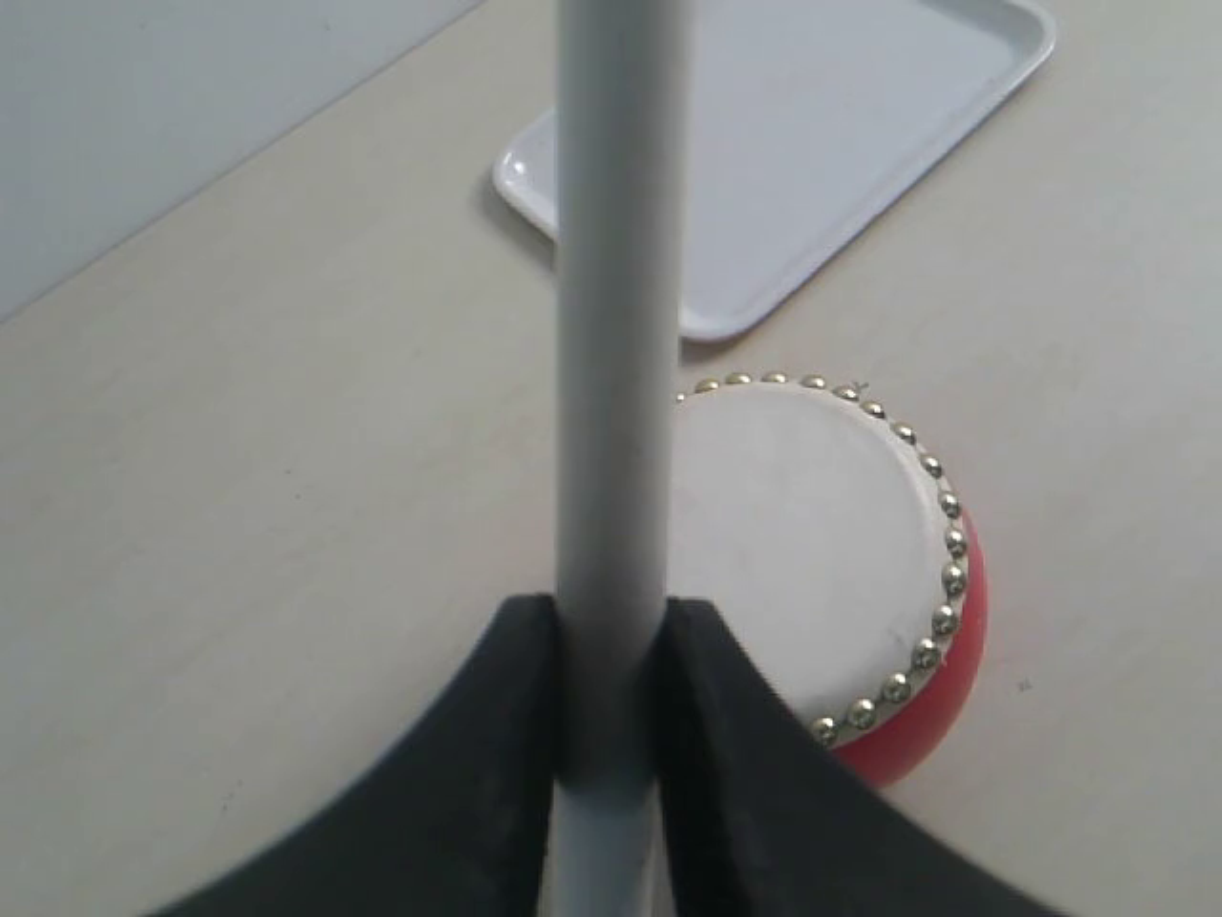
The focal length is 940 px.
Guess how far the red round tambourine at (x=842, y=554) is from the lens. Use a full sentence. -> The camera sees the red round tambourine at (x=842, y=554) at a depth of 0.273 m.
